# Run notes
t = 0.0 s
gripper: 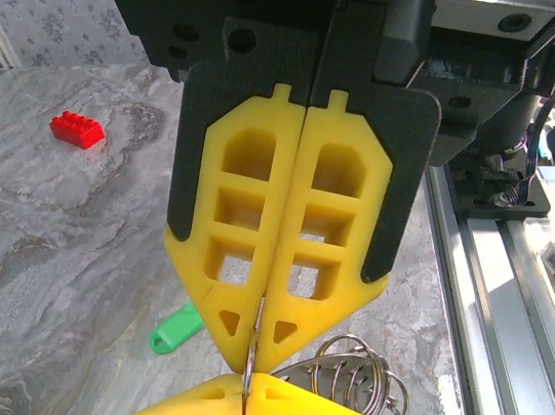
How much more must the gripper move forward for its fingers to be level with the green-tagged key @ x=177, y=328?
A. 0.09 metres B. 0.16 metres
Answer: B.
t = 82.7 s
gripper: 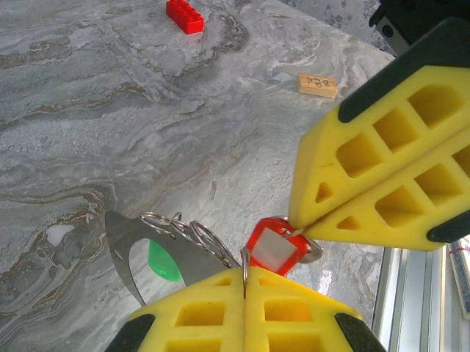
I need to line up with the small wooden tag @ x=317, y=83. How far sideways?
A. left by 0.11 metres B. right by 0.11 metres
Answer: B.
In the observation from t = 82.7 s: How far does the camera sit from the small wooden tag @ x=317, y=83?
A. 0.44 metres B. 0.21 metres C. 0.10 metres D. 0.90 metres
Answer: A.
